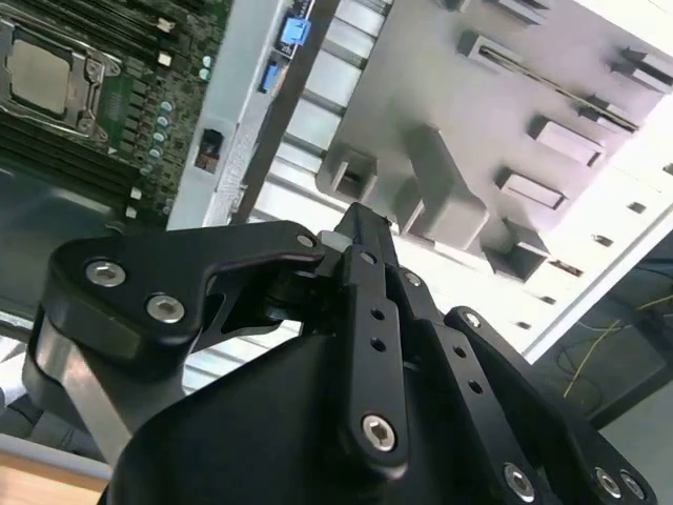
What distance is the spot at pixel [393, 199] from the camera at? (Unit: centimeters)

37 centimeters

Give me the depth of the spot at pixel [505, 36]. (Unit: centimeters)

30 centimeters

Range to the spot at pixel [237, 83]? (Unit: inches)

7 inches

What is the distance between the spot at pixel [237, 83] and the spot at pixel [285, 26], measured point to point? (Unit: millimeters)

37 millimeters

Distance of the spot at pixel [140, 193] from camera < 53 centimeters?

yes

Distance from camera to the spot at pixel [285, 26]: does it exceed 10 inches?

no

